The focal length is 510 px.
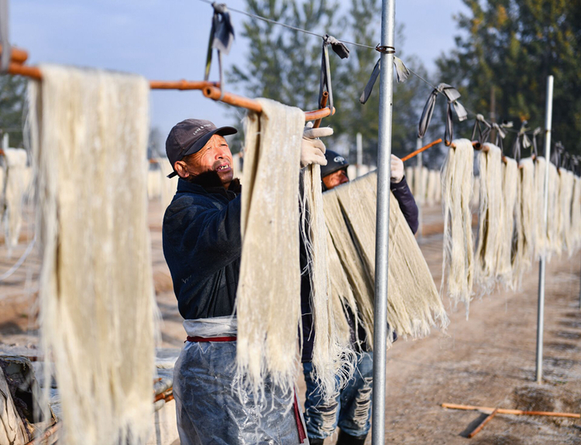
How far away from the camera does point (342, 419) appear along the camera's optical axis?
283 centimetres

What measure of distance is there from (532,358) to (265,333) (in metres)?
4.49

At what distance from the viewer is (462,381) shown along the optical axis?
4480 millimetres

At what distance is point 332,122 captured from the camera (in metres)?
27.8

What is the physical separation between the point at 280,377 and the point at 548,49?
27.7 metres

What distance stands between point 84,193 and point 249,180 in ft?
1.47

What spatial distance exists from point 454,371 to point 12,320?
5.39 meters

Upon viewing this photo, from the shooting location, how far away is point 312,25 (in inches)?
1127

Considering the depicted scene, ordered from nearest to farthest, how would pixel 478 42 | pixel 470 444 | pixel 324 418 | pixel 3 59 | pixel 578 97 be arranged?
pixel 3 59, pixel 324 418, pixel 470 444, pixel 578 97, pixel 478 42

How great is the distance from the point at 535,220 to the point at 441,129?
35.0 meters

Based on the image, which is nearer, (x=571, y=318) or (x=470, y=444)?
(x=470, y=444)

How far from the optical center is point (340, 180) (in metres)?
2.94

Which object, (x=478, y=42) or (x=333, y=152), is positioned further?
(x=478, y=42)

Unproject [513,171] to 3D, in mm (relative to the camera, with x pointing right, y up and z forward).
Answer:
(1358, 311, 3117)

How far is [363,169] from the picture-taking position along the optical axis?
14.1 m

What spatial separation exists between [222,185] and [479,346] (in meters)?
4.45

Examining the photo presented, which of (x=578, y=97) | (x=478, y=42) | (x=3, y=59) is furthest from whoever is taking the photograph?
(x=478, y=42)

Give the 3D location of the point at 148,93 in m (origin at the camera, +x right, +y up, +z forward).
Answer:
(-0.31, 0.28, 1.12)

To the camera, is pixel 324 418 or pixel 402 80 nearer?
pixel 402 80

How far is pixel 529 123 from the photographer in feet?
79.2

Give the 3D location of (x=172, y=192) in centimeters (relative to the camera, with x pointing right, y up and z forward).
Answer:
(-178, 46, 775)

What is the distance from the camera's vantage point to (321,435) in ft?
8.65

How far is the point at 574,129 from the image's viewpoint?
22141 millimetres
